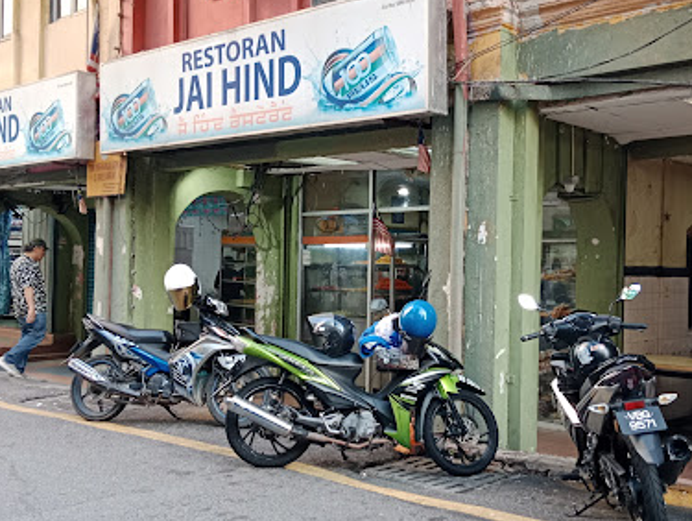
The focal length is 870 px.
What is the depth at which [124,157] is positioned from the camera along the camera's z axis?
11.4m

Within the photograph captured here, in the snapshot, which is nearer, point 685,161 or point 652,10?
point 652,10

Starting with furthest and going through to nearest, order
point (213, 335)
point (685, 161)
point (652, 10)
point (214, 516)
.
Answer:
point (685, 161) > point (213, 335) > point (652, 10) > point (214, 516)

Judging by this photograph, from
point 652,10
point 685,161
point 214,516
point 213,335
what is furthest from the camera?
point 685,161

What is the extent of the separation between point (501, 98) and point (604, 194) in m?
2.24

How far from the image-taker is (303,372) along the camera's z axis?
22.5 feet

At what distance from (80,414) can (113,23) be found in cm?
521

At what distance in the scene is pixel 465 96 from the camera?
7.52 metres

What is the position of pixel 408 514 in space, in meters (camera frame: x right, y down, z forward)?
(0.41, 1.65, 5.68)

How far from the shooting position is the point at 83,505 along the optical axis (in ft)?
19.5

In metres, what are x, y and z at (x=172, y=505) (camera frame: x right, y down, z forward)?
(-1.16, 1.64, 5.92)

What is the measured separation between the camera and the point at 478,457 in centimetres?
683

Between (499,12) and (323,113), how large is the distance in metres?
1.95

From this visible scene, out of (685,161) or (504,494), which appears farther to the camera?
(685,161)

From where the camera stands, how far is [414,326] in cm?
668

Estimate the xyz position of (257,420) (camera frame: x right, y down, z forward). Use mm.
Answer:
(-672, 1220, 6719)

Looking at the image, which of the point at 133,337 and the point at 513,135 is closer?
the point at 513,135

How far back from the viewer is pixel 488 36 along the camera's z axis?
7466mm

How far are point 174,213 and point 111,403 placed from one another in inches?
132

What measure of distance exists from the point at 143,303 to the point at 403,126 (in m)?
4.98

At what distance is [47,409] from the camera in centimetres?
994

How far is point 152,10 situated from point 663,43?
714cm

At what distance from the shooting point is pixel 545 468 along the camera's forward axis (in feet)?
22.6
